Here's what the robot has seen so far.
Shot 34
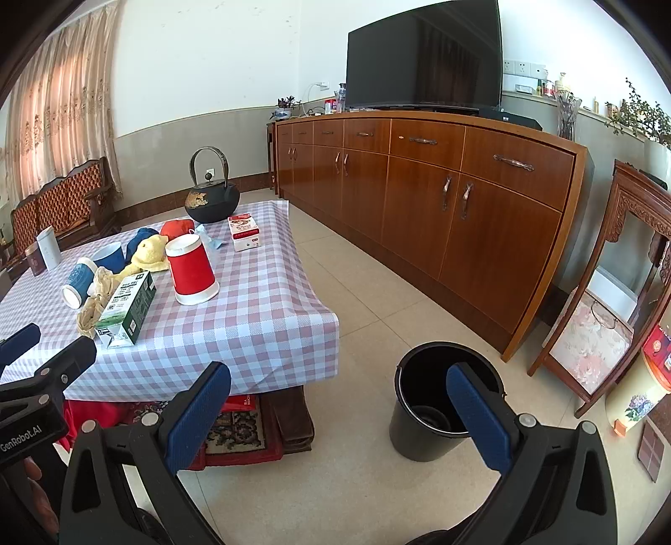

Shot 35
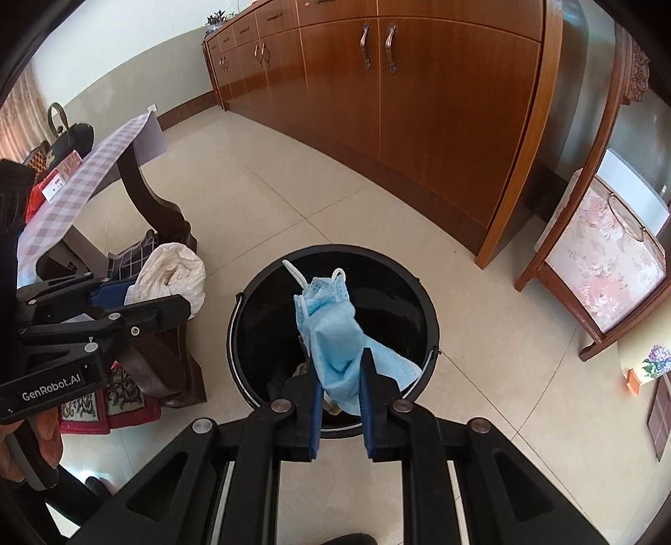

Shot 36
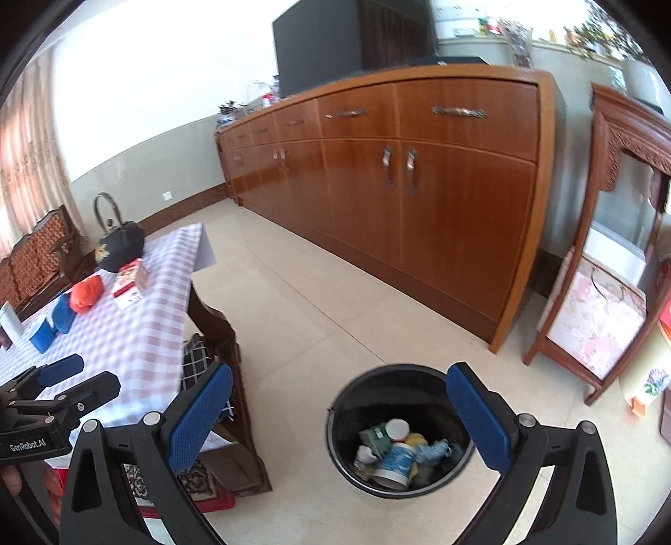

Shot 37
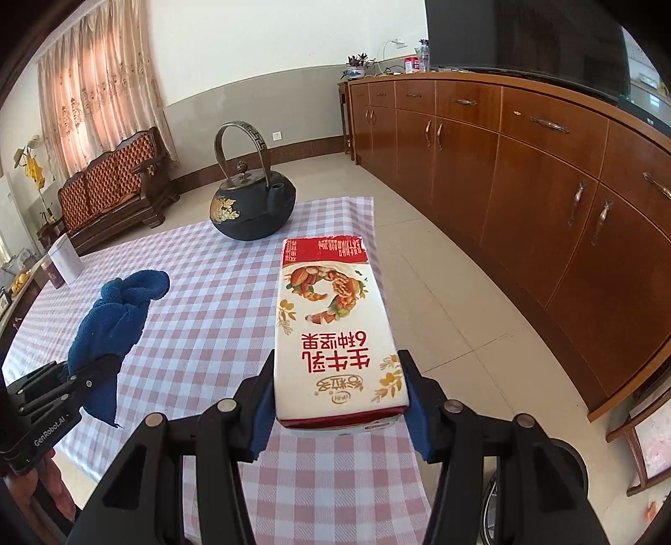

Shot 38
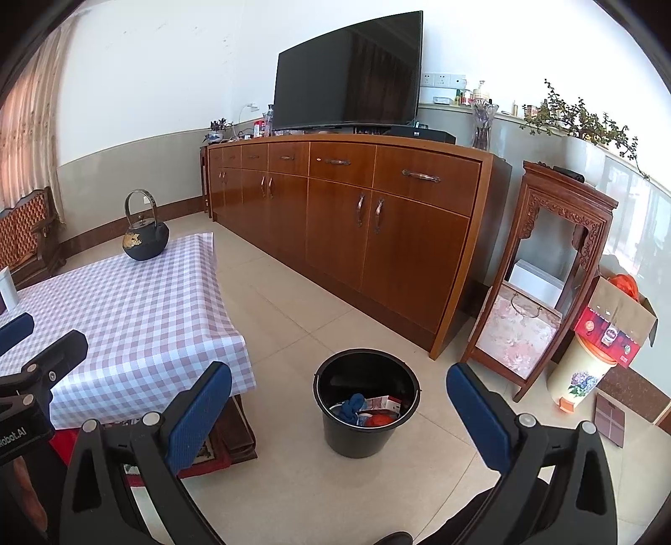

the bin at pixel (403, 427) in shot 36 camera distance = 0.484 m.
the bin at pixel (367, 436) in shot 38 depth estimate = 0.488 m.
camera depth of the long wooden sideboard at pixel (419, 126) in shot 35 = 0.503 m.
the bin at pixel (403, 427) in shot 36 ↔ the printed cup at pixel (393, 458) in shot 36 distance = 0.092 m.
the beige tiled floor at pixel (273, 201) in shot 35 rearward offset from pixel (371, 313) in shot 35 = 0.390 m.
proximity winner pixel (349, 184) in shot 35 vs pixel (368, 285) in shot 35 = Pixel (368, 285) in shot 35.
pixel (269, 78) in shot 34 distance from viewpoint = 2.027 m.
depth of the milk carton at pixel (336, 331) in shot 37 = 0.105 m.
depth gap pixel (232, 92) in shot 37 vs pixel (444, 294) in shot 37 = 0.853 m.
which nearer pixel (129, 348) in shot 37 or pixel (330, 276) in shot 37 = Pixel (330, 276) in shot 37.
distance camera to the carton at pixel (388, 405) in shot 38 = 0.596 m.
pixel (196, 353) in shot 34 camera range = 0.273 m.
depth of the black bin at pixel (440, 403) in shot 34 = 0.611 m.
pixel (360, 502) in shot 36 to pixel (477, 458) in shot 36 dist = 0.291 m.
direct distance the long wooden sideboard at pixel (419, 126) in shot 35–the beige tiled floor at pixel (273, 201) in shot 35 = 0.518 m.
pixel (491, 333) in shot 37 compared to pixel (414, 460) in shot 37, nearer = Pixel (414, 460) in shot 37.
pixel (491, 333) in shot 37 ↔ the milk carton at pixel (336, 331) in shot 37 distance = 0.815 m.
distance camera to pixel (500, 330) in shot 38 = 0.764 m.
